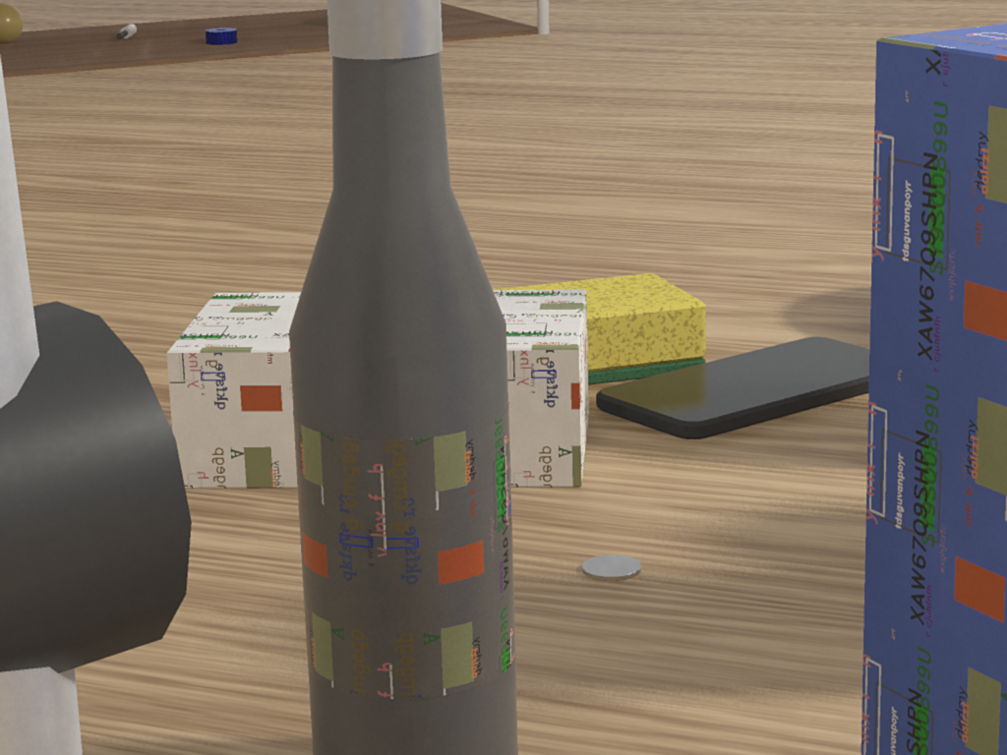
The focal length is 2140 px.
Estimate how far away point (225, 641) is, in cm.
73.4
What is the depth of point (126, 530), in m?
0.418
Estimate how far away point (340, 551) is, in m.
0.584
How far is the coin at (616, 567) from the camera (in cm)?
77.5
